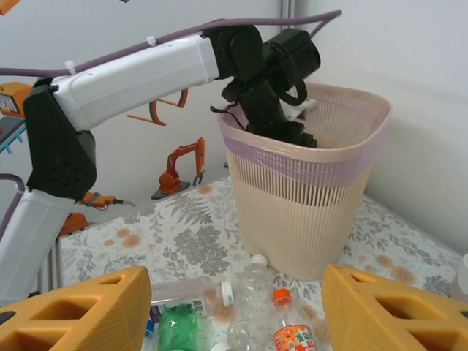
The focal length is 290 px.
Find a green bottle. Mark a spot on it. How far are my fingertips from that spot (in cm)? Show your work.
Where the fingertips would meet: pixel (236, 279), depth ~ 9.4 cm
Green bottle: pixel (178, 323), depth ~ 44.7 cm
Ahead = object depth - fingertip depth = 44.7 - 9.4 = 35.3 cm
Right of the fingertips ~ -8.9 cm
Down from the fingertips ~ 19.8 cm
Straight-line distance = sqrt(ahead**2 + right**2 + down**2) = sqrt(35.3**2 + (-8.9)**2 + 19.8**2) = 41.4 cm
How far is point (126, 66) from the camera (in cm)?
31.2
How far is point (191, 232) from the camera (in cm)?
67.6
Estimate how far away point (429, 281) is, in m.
0.528
